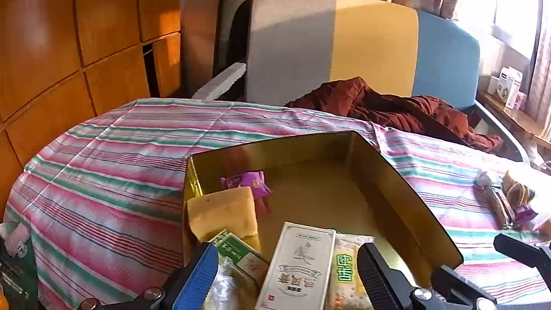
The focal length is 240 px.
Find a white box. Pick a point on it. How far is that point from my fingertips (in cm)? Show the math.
Where the fingertips would meet: at (286, 242), depth ≈ 13.1 cm
White box: at (296, 275), depth ≈ 19.0 cm
Ahead = object depth − fingertip depth = 19.0 − 13.1 = 5.9 cm
Right of the fingertips ≈ 0.8 cm
Down from the fingertips ≈ 4.4 cm
Total distance = √(ahead² + right² + down²) = √(5.9² + 0.8² + 4.4²) = 7.4 cm
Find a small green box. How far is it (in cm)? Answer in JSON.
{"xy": [238, 251], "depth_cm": 23.2}
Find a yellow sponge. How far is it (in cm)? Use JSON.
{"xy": [222, 216], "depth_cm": 24.8}
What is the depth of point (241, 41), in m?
1.00
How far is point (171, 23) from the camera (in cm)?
101.7
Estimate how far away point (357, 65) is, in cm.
91.3
